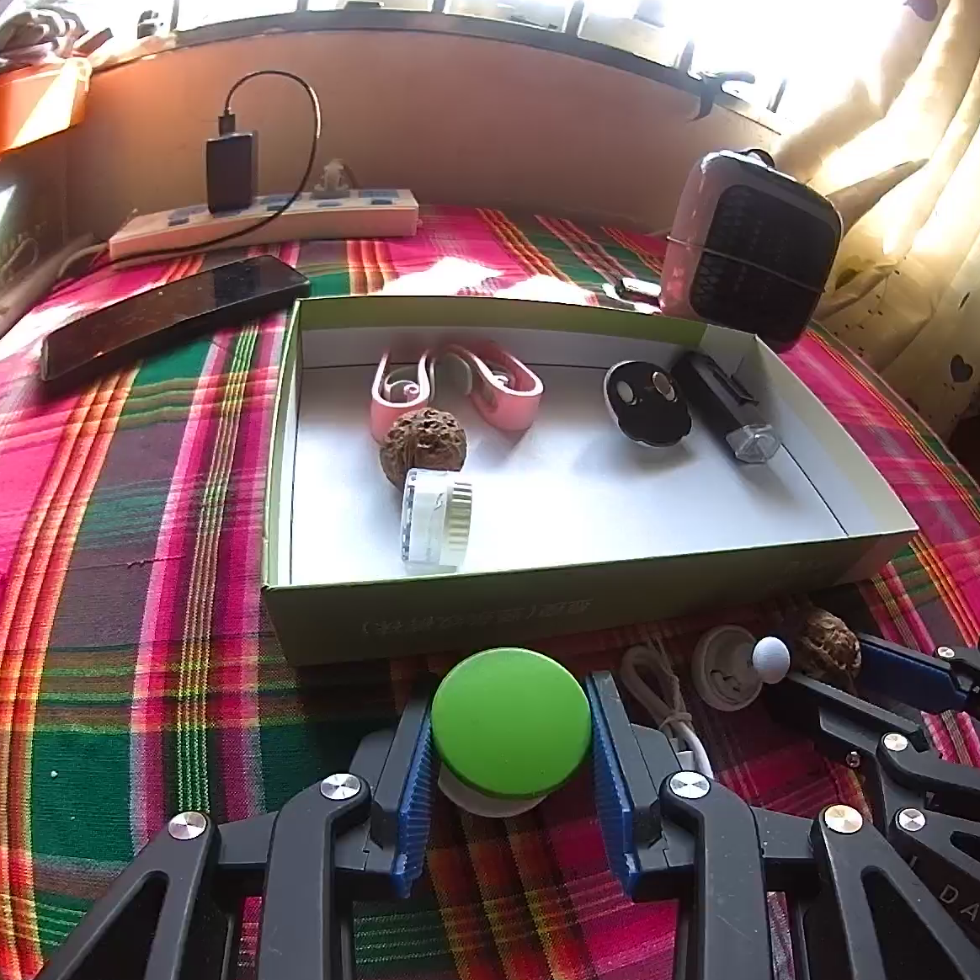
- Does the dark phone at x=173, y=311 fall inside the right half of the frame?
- No.
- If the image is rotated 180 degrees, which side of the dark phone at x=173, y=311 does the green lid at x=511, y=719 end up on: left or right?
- Left.
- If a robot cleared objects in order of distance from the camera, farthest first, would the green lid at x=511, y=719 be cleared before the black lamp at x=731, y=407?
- No.
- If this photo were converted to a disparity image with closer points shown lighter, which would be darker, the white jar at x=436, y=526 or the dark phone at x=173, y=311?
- The dark phone.
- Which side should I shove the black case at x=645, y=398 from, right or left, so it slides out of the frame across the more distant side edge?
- Right.
